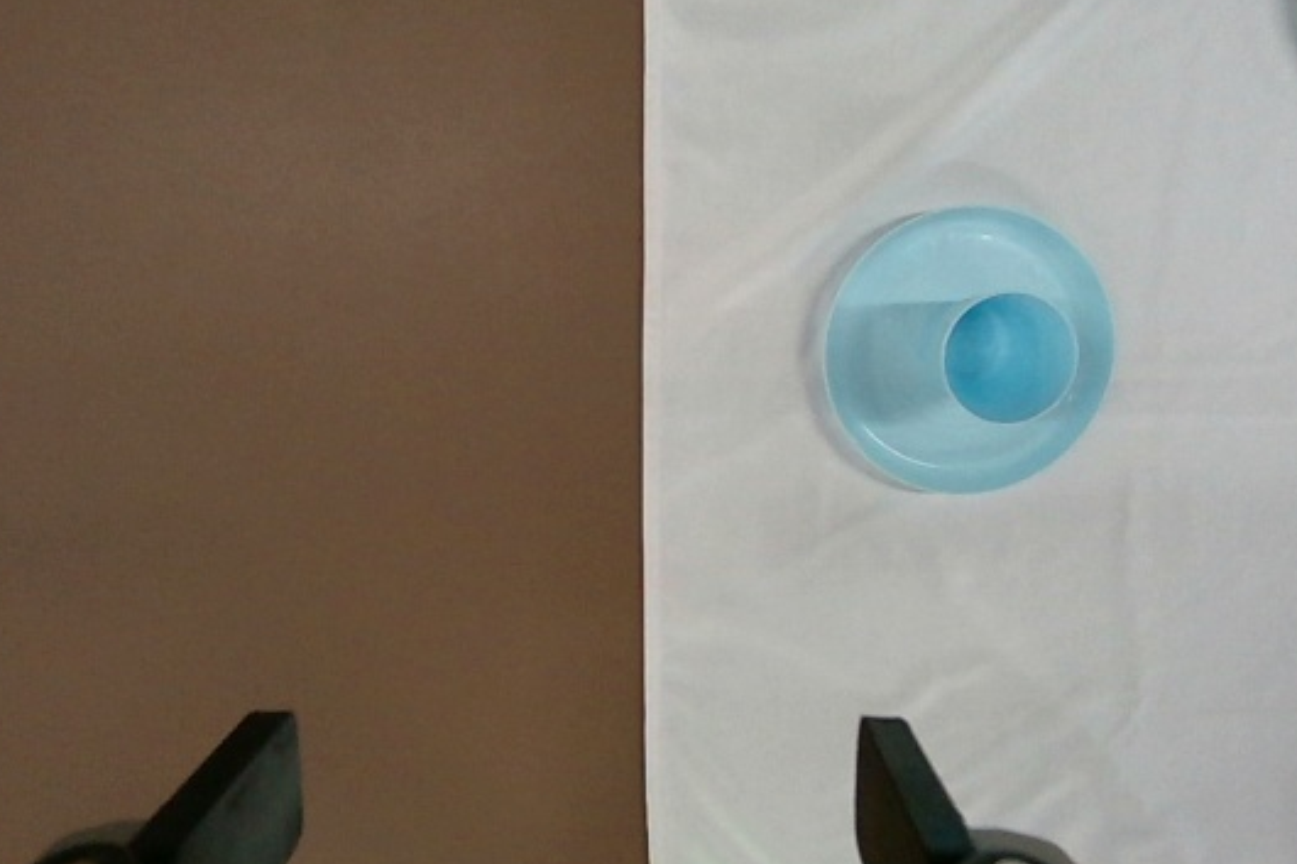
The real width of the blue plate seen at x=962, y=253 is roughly 0.19 m.
